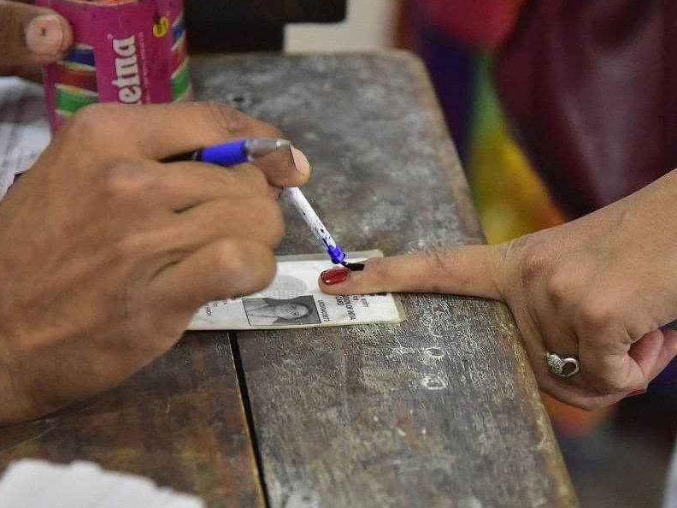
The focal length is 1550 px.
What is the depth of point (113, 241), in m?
0.581
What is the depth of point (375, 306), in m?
0.661
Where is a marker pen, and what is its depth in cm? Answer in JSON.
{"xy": [233, 152], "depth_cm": 60.4}
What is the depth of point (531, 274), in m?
0.668
